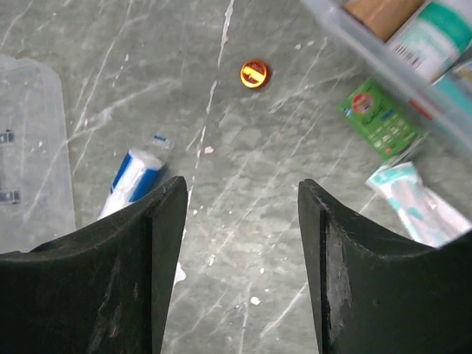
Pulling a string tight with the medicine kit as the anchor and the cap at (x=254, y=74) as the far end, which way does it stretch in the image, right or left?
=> left
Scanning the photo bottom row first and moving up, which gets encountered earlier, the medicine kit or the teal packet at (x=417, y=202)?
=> the teal packet
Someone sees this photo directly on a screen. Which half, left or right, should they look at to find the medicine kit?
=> right
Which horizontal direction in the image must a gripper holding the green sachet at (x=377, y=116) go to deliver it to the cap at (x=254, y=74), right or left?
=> left
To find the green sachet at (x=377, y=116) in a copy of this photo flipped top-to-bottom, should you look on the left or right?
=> right
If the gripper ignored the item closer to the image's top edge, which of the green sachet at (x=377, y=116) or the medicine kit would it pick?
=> the green sachet
